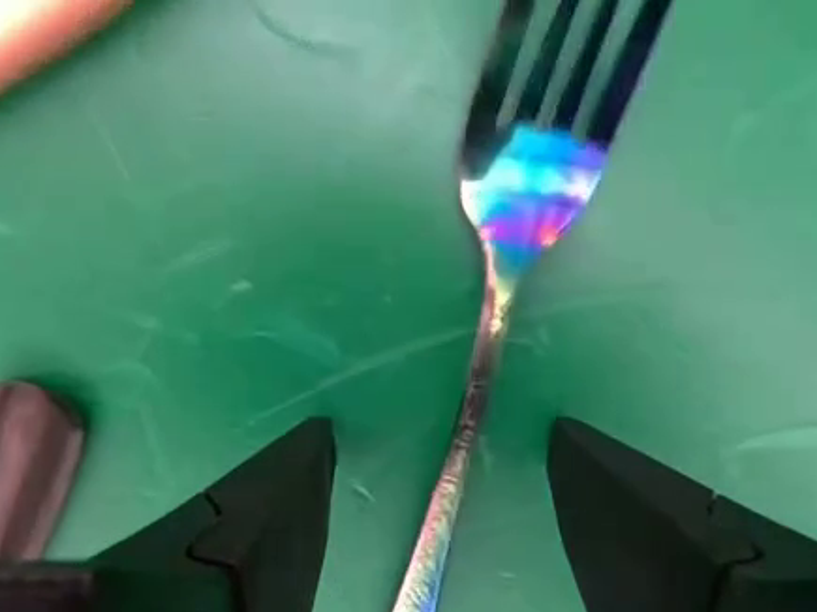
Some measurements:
Question: Which answer, right or left, is the mistaken side of the gripper where the grey handle sits in the camera view?
Answer: right

Question: Moving the grey handle away from the photo's centre by pulling: which side is the puller on, right or left?
Answer: left

